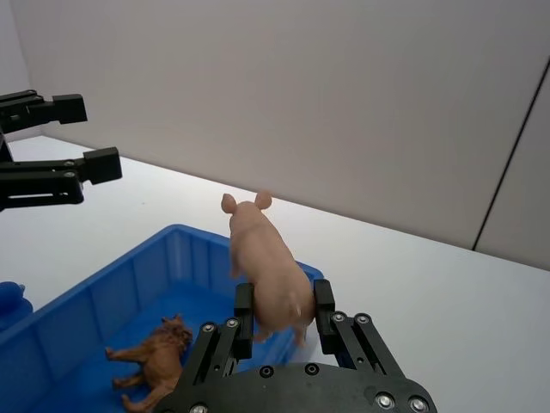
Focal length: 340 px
Q1. The spot at (35, 44) and the pig at pixel (265, 268): distance (m)? Just the number.
A1. 0.817

Q2. The spot at (503, 59) and the spot at (521, 386): distance (m)? Just the number.
A2. 0.355

Q3. The spot at (468, 150) and the spot at (104, 38): distance (m)? Just the number.
A3. 0.644

Q4. The spot at (310, 21) and the spot at (416, 215): distance (m)? Just the number.
A4. 0.327

Q5. What depth would a depth sensor at the camera report for the pig at pixel (265, 268) (m)? Just the number.
A5. 0.160

Q6. Is the spot at (416, 215) nearer to the camera than the spot at (521, 386), or the other way round?
A6. spot at (521, 386)

Q7. Is the gap between the camera and the spot at (104, 38) smaller than 0.3 m?
A7. no

